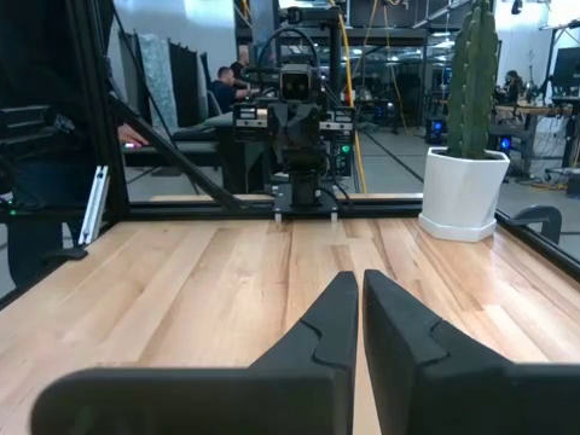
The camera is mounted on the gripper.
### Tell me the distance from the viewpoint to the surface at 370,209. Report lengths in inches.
30.3 in.

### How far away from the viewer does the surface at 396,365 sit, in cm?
7.0 cm.

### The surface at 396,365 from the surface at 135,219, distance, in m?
0.782 m.

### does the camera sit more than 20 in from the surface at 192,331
No.

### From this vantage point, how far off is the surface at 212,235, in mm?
701 mm.

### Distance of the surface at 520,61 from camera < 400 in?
Yes.

